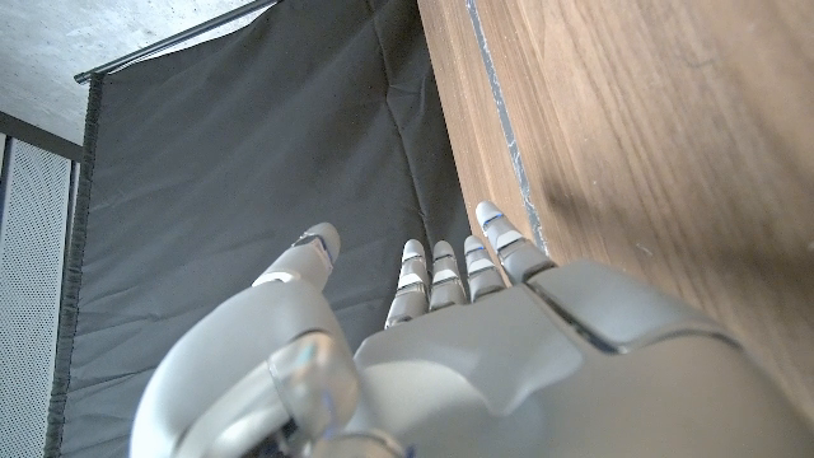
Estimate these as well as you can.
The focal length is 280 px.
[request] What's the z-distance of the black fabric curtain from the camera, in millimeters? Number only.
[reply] 639
